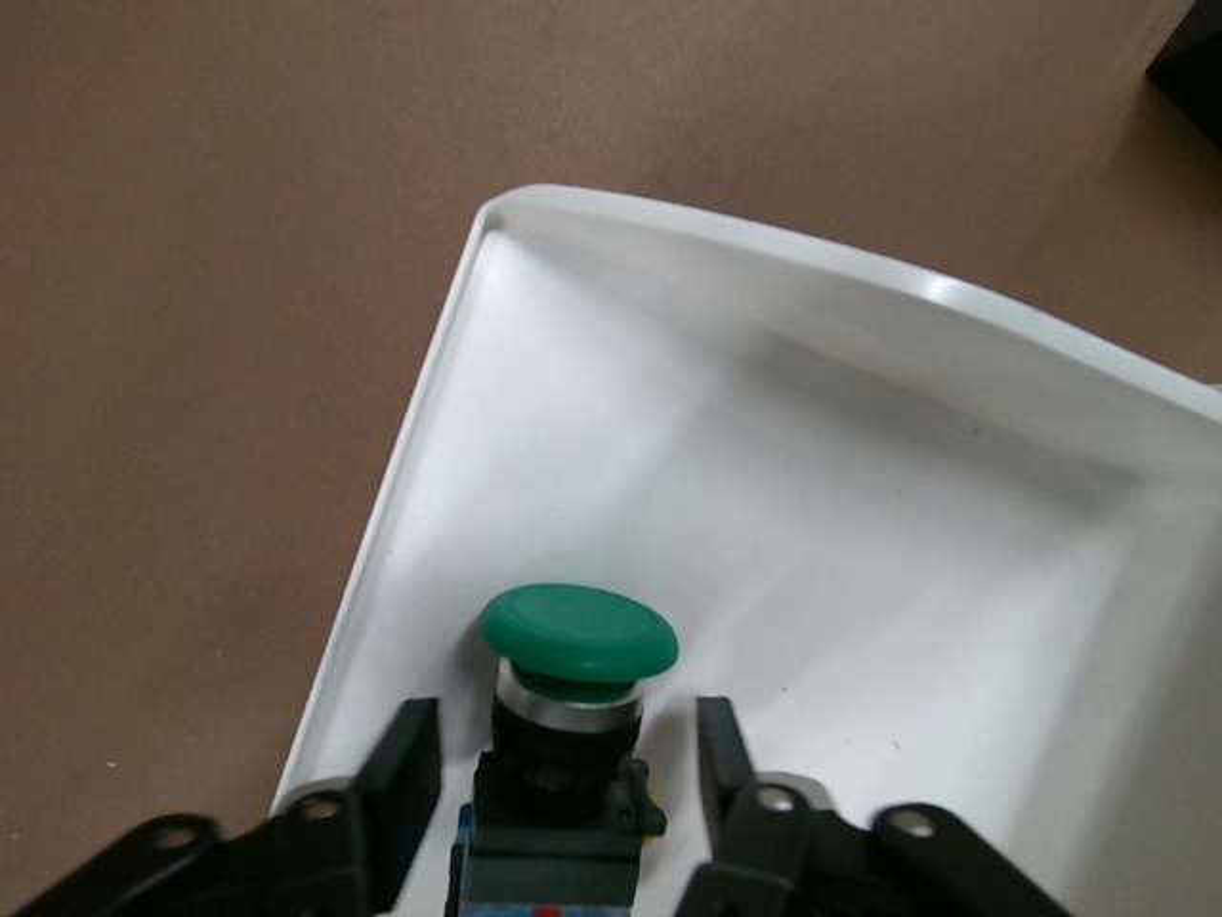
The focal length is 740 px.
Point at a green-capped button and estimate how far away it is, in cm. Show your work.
Position in the image: (562, 631)
Opposite edges: (484, 634), (674, 634)
Apparent span = 674 − 484 = 190 px
Physical span ≈ 3.6 cm
Distance = focal length × physical span / apparent span = 740 × 3.6 / 190 = 14.0 cm
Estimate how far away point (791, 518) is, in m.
0.166
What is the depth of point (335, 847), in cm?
10.3
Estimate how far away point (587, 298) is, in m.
0.150
